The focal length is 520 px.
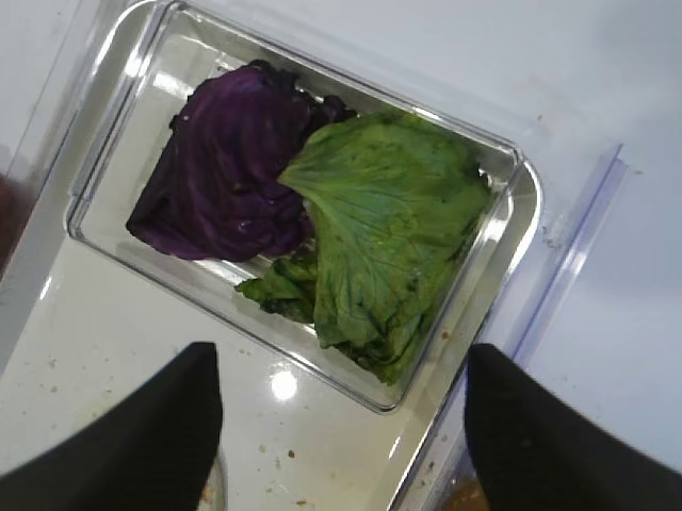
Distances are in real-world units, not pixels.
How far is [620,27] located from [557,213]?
101mm

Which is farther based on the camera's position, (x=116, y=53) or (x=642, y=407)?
(x=116, y=53)

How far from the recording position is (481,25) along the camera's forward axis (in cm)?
28.4

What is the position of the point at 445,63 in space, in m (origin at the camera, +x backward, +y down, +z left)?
(-0.287, -0.097, -0.056)

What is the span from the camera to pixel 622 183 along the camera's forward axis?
26.9 cm

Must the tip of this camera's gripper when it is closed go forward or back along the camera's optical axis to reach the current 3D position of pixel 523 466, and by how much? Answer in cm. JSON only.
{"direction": "back", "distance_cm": 3.3}

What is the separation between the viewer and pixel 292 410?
29.4 cm

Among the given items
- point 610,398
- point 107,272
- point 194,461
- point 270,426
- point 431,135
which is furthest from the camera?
point 107,272

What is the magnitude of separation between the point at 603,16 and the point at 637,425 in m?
0.210

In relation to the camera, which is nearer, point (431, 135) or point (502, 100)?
point (431, 135)

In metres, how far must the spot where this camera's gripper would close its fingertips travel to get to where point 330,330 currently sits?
0.145

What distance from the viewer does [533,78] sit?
278 millimetres

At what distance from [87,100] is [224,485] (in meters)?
0.236

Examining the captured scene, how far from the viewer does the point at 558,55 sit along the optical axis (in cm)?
27.6

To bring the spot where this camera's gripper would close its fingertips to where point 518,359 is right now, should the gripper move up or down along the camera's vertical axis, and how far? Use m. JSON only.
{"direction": "down", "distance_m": 0.030}

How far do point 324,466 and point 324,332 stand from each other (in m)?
0.082

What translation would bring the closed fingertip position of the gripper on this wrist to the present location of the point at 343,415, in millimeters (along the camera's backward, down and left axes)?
(-169, 65, 0)

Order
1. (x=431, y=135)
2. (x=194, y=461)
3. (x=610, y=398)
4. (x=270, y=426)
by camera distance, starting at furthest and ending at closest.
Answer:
(x=270, y=426) → (x=610, y=398) → (x=431, y=135) → (x=194, y=461)

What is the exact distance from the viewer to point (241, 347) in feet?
0.987

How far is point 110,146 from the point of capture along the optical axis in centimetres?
32.0

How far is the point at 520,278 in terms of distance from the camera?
276 millimetres

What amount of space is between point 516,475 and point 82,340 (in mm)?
299

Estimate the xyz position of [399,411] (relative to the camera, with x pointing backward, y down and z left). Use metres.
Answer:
(-0.283, 0.093, -0.030)

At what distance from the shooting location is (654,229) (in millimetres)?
265

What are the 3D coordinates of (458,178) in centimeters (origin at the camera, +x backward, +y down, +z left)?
(-25.3, -3.0, -5.6)

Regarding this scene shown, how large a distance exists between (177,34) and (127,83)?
0.139 feet

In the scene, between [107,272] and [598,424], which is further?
[107,272]
